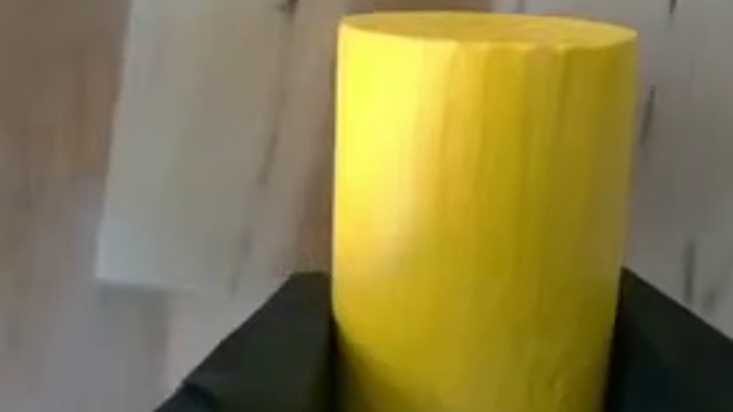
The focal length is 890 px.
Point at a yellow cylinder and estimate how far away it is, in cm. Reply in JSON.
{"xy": [487, 100], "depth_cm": 7.7}
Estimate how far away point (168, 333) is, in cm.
11.9
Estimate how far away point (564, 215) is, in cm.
8.1
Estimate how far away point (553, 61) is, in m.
0.077
